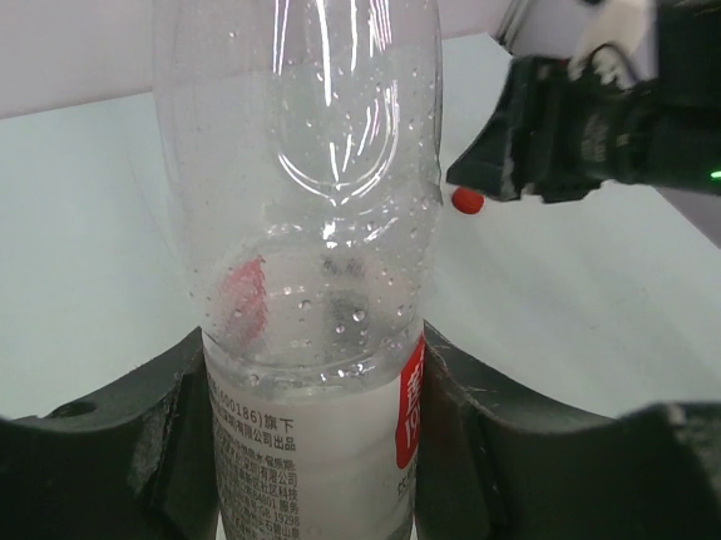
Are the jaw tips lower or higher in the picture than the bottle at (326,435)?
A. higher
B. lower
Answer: A
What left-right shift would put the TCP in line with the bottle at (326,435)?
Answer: Right: 0.2 centimeters.
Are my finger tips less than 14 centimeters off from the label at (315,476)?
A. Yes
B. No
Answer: A
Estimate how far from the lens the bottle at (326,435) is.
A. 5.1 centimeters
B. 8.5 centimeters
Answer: B
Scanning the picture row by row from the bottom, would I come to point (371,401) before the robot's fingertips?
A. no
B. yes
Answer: B
